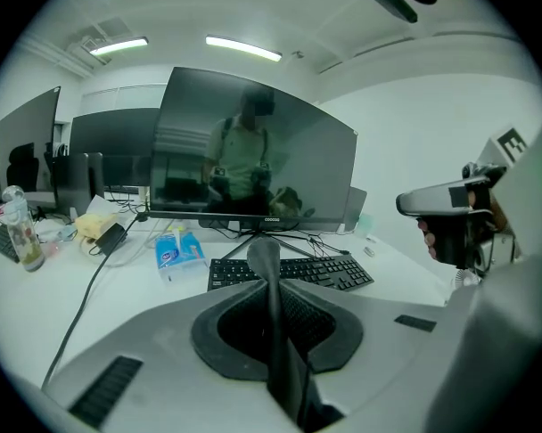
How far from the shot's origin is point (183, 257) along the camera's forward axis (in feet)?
0.776

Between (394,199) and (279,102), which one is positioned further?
(394,199)

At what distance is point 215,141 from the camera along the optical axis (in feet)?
0.853

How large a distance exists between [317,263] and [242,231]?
27.8cm

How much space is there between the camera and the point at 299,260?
0.352 m

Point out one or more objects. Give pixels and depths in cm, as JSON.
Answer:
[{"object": "big dark monitor", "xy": [248, 147], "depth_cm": 29.2}]

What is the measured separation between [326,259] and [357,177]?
5.354ft

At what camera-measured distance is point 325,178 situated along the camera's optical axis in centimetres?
40.7

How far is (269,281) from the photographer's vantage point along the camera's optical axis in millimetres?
103

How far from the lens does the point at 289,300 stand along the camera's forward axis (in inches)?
3.52

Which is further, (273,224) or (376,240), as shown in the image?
(376,240)

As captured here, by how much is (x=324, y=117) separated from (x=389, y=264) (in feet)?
2.035

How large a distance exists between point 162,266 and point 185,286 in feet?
0.196

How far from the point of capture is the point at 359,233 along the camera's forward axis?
0.669 m

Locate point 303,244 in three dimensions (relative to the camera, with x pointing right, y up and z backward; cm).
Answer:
(12.5, -10.8, -50.4)

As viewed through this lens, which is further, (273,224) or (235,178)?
(273,224)

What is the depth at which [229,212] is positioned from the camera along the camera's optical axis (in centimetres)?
32.0

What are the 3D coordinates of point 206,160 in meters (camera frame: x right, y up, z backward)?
(-0.143, 0.123, -0.266)
